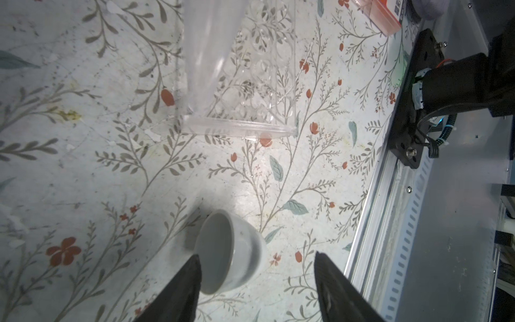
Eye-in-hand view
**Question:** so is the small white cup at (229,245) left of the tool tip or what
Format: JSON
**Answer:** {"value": true}

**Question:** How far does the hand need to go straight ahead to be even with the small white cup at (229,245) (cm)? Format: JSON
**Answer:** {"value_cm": 1.0}

